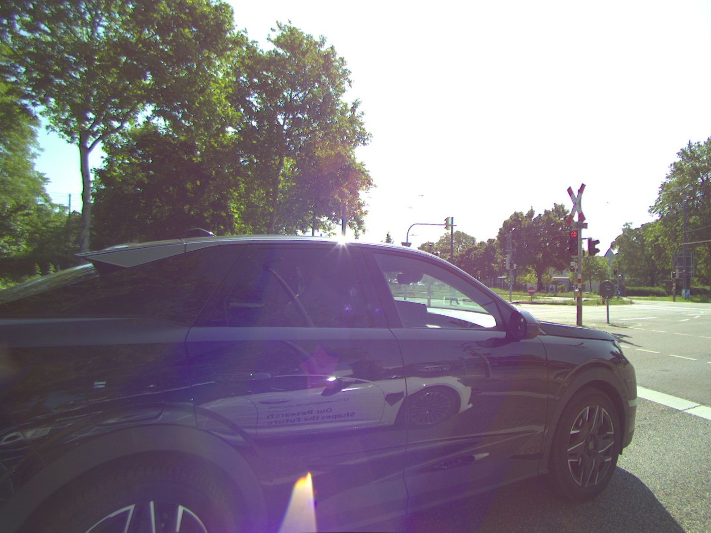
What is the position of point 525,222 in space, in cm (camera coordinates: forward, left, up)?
(6185, -2388, 597)

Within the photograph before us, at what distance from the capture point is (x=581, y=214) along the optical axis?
13992 mm

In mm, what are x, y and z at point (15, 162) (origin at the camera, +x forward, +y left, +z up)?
(21260, 16503, 4861)

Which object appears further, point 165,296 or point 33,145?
point 33,145

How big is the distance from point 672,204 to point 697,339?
5282cm

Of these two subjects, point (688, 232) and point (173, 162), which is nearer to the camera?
point (173, 162)

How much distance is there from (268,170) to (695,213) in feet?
168

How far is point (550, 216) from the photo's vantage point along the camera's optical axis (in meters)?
62.2

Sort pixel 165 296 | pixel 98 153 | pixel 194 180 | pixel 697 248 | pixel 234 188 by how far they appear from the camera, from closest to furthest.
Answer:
pixel 165 296 → pixel 98 153 → pixel 234 188 → pixel 194 180 → pixel 697 248

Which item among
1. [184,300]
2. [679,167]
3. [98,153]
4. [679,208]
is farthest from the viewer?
[679,167]

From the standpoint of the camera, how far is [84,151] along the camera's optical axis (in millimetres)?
16090

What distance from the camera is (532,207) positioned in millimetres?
64100

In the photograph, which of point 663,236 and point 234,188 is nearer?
point 234,188

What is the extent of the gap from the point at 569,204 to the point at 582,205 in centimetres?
40

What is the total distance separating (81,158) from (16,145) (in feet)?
28.7

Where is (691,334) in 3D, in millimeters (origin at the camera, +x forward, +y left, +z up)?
(11557, -8863, -1721)

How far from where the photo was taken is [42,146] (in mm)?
20502

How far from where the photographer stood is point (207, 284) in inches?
74.8

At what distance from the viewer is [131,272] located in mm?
1790

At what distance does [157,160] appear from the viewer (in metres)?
25.8

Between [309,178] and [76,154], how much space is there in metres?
9.15

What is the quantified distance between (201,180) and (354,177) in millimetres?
10278

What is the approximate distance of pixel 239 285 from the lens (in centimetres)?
201
